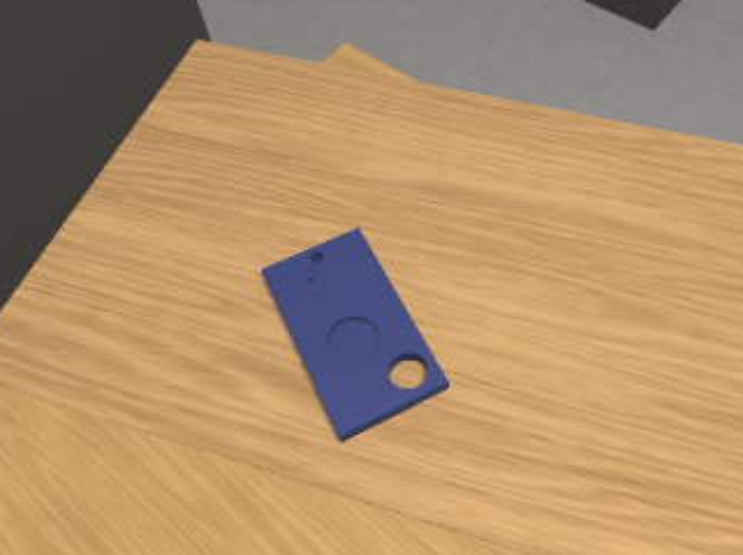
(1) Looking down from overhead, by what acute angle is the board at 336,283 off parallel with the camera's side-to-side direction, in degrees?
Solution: 65°
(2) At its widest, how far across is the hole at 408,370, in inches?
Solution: 1.1 in
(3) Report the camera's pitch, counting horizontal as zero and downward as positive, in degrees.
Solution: 58°
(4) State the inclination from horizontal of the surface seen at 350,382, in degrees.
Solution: 0°
